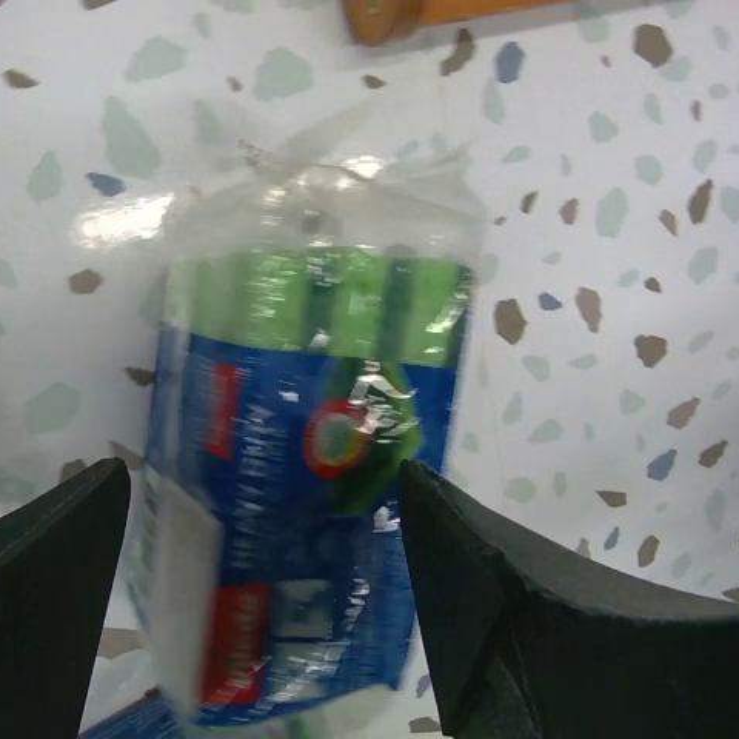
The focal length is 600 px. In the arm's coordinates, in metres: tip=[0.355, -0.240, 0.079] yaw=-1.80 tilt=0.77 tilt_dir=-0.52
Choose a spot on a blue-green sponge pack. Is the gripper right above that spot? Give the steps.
Blue-green sponge pack: pixel (308, 384)
Where the gripper would land: (261, 473)
Gap right in the picture ≈ 0.008 m
Gap up in the picture ≈ 0.022 m
Picture right, in the arm's axes = (cos(yaw), sin(yaw)) = (cos(-1.80), sin(-1.80)) = (-0.227, -0.974)
Picture up, in the arm's axes = (-sin(yaw), cos(yaw)) = (0.974, -0.227)
Move = gap right × picture right + gap up × picture up = 0.008 × (-0.227, -0.974) + 0.022 × (0.974, -0.227) = (0.020, -0.013) m
Goal = tip + move = (0.355, -0.240) + (0.020, -0.013) = (0.375, -0.253) m
Length of the move = √(0.020² + (-0.013)²) = 0.024 m
Lined up (within 0.02 m)? 0.024 ≥ 0.02, so no
